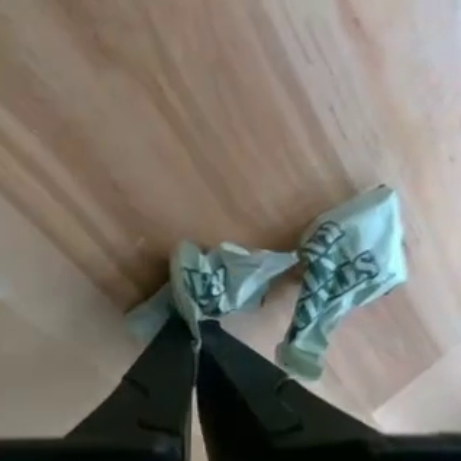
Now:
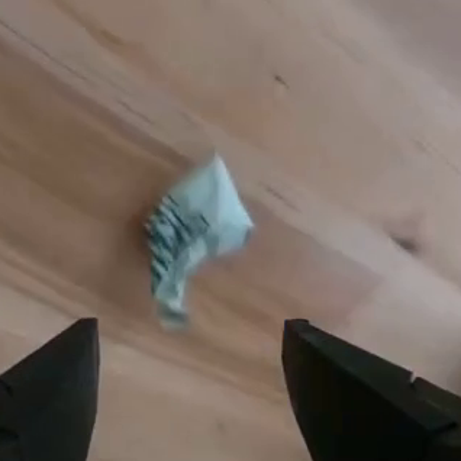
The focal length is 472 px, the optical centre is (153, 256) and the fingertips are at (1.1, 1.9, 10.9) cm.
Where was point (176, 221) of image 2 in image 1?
[339, 255]
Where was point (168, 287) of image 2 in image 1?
[313, 335]
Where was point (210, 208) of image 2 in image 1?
[383, 251]
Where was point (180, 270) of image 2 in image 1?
[329, 316]
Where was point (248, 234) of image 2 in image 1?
[394, 287]
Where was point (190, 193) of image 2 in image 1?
[362, 226]
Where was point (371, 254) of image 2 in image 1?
[447, 328]
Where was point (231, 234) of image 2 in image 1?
[384, 285]
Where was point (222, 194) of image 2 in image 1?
[393, 239]
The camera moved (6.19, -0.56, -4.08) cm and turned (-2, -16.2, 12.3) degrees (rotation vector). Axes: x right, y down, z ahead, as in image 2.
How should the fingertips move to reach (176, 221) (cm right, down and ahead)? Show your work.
Match in image 1: (339, 255)
Lens distortion: small
With the camera's turn undone = (339, 255) rotated by (2, 16.2, -12.3) degrees = (510, 174)
Shift in x = 510 - 176 = 334 px
Pixels from centre = 510 - 153 = 357 px
Depth = (focal length · move right - pixels from centre · move ahead) / shift = (472 · 6.19 - 357 · (-4.08)) / 334 = (2921.68 - (-1456.56)) / 334 = 4378.24 / 334 = 13.1 cm
Right of the camera = (x - centre x) · depth / focal length = (176 - 153) · 13.1 / 472 = 0.6 cm
Down from the camera = (y - centre y) · depth / focal length = (221 - 256) · 13.1 / 472 = -1.0 cm
Offset = (right, down, depth) - fingertips = (0.6, -1.0, 13.1) - (1.1, 1.9, 10.9) = (-0.5, -2.9, 2.2) cm
Would closing now pinch that exact spot? no
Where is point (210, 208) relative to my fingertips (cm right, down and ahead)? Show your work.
Match in image 1: (383, 251)
Lens distortion: small
With the camera's turn undone = (383, 251) rotated by (2, 16.2, -12.3) degrees = (570, 156)
Shift in x = 570 - 210 = 360 px
Pixels from centre = 570 - 153 = 417 px
Depth = (focal length · move right - pixels from centre · move ahead) / shift = (472 · 6.19 - 417 · (-4.08)) / 360 = (2921.68 - (-1701.36)) / 360 = 4623.04 / 360 = 12.8 cm
Right of the camera = (x - centre x) · depth / focal length = (210 - 153) · 12.8 / 472 = 1.5 cm
Down from the camera = (y - centre y) · depth / focal length = (208 - 256) · 12.8 / 472 = -1.3 cm
Offset = (right, down, depth) - fingertips = (1.5, -1.3, 12.8) - (1.1, 1.9, 10.9) = (0.4, -3.2, 1.9) cm
Would closing now pinch that exact spot? no
